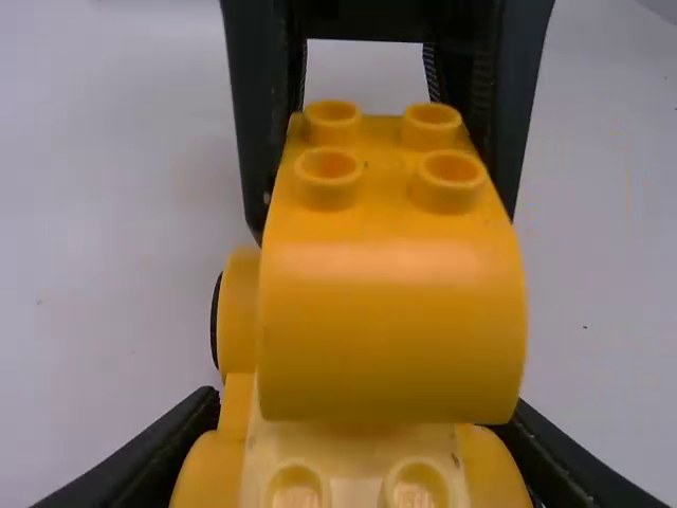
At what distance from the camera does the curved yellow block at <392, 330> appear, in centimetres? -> 5.1 cm.
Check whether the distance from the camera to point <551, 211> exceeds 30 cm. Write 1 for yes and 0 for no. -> 0
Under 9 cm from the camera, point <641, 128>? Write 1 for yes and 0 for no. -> 0
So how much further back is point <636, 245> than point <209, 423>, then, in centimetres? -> 7.8 cm.
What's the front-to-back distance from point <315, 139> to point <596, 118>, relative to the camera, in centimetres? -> 15.1 cm.
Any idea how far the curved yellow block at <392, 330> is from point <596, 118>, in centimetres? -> 22.8 cm.
